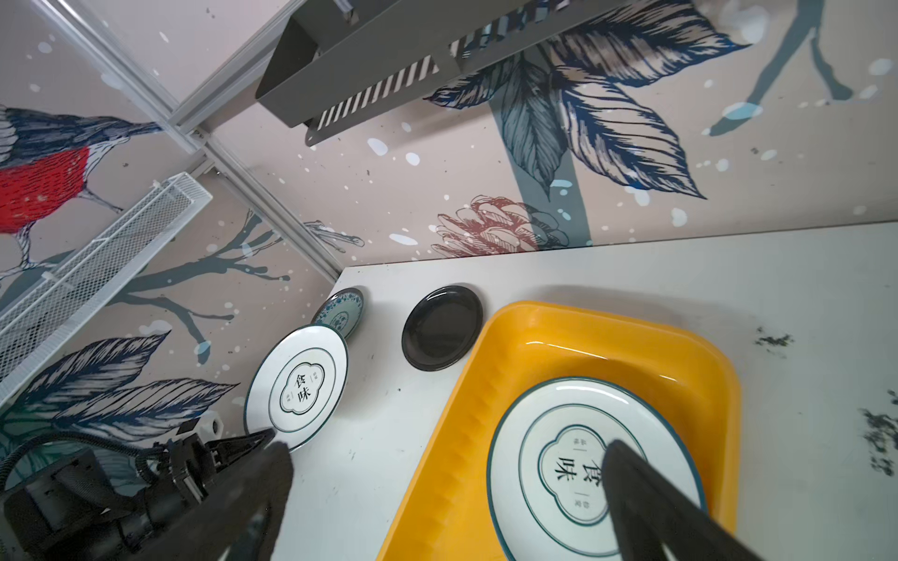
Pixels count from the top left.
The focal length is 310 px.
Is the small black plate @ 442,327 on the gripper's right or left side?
From the hand's current position, the small black plate is to the left.

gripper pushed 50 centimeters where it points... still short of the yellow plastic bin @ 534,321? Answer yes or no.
no

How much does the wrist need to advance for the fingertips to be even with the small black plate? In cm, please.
Counting only the direction the gripper points, the small black plate is ahead of the jaw tips by 37.9 centimeters.

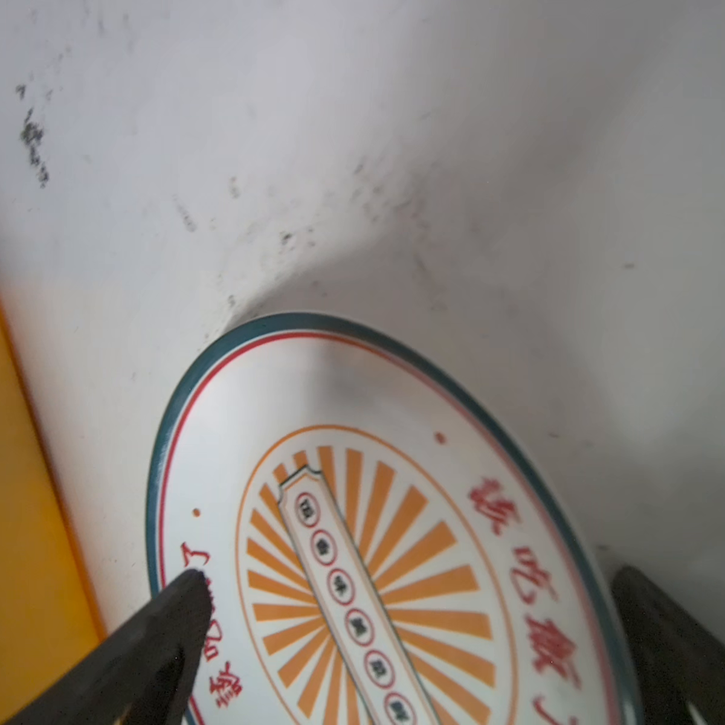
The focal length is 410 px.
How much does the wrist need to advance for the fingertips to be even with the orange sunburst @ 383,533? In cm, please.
Counting only the direction the gripper points, the orange sunburst @ 383,533 is ahead of the jaw tips by 2.2 centimeters.

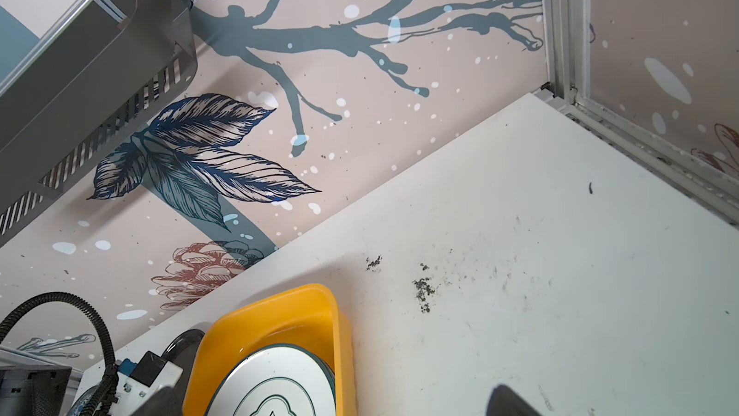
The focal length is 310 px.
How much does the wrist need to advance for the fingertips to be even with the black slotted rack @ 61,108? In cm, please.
Counting only the direction the gripper points, the black slotted rack @ 61,108 is ahead of the jaw tips by 21.1 centimeters.

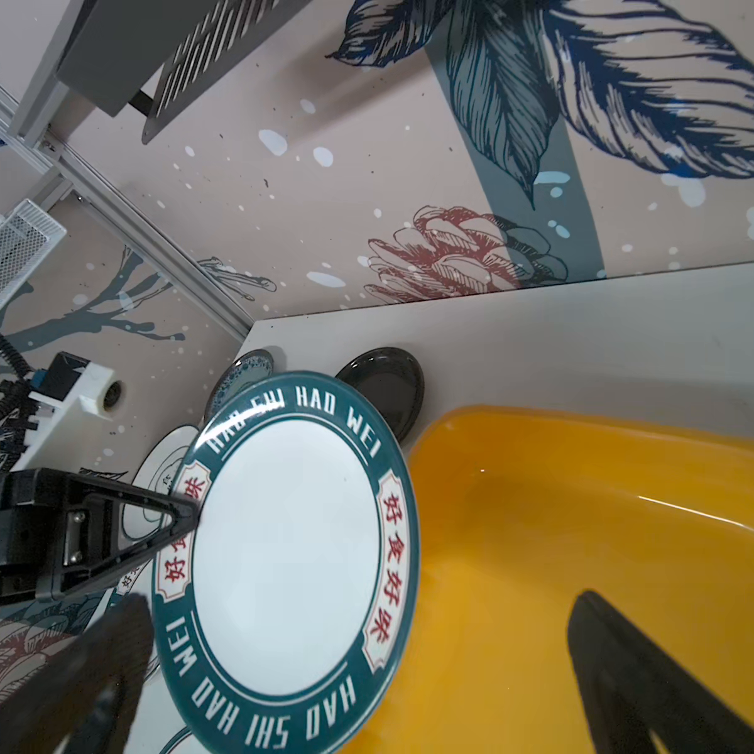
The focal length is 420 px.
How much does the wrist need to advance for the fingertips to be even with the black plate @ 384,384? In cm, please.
Counting only the direction the gripper points, the black plate @ 384,384 is ahead of the jaw tips by 38.4 centimeters.

